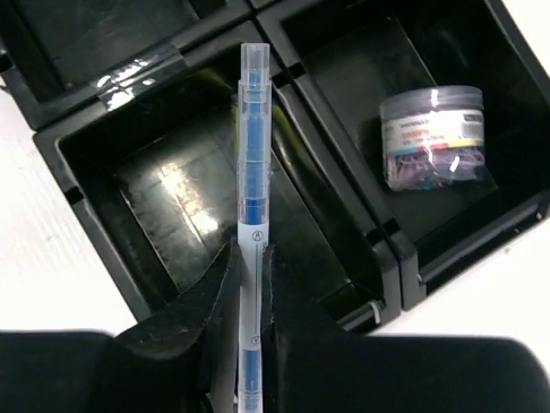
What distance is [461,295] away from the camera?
0.978ft

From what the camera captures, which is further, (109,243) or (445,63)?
(445,63)

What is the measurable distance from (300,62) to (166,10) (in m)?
0.124

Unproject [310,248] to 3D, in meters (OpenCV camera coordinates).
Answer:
(0.023, 0.027, 0.288)

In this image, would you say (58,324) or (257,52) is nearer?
(257,52)

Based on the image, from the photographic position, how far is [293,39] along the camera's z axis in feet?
0.818

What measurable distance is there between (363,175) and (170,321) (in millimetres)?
152

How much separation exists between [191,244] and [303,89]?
4.83 inches

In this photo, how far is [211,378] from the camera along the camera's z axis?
6.4cm

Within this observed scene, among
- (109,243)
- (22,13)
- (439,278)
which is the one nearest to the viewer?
(109,243)

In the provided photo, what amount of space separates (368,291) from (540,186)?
123 millimetres

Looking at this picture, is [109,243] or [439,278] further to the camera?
[439,278]

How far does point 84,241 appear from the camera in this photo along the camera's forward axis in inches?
10.87

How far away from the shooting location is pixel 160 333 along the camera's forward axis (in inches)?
3.01

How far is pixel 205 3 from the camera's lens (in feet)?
0.828

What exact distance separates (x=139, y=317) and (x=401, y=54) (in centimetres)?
23.6

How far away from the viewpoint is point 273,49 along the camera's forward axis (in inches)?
8.49

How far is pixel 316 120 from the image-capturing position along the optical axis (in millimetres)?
215

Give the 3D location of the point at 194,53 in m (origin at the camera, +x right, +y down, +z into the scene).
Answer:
(-0.039, -0.074, 0.212)

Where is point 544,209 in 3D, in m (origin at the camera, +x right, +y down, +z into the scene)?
(0.162, 0.002, 0.266)

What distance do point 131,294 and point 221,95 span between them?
0.428 feet

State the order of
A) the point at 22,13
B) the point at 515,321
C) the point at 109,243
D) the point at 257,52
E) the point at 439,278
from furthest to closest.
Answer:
the point at 515,321
the point at 22,13
the point at 439,278
the point at 109,243
the point at 257,52

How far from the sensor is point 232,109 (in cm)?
28.5
